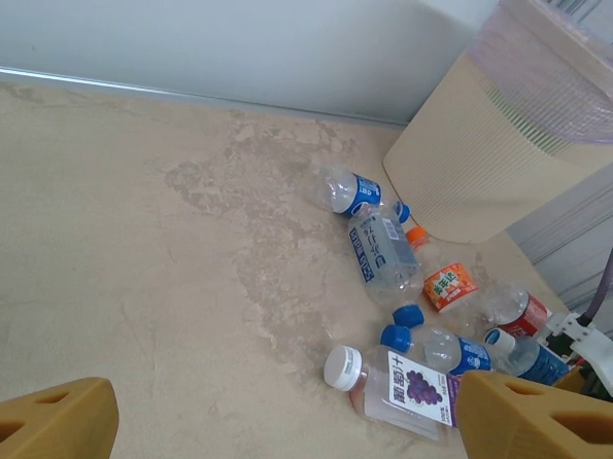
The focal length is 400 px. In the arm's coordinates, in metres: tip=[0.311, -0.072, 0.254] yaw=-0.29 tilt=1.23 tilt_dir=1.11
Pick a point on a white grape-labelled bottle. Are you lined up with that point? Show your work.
White grape-labelled bottle: pixel (397, 391)
Where the gripper would land, going straight down: below the image
Gap right in the image: about 0.216 m
Gap up in the image: about 0.112 m
Image right, in the arm's axes = (cos(yaw), sin(yaw)) = (cos(-0.29), sin(-0.29)) = (0.958, -0.286)
Image up, in the arm's axes = (-sin(yaw), cos(yaw)) = (0.286, 0.958)
Move = gap right * image right + gap up * image up = 0.216 * (0.958, -0.286) + 0.112 * (0.286, 0.958) = (0.239, 0.046) m
Goal = tip + move = (0.311, -0.072) + (0.239, 0.046) = (0.550, -0.026) m
Length of the move = sqrt(0.239^2 + 0.046^2) = 0.243 m
Lined up (within 0.02 m)? 0.243 >= 0.02, so no
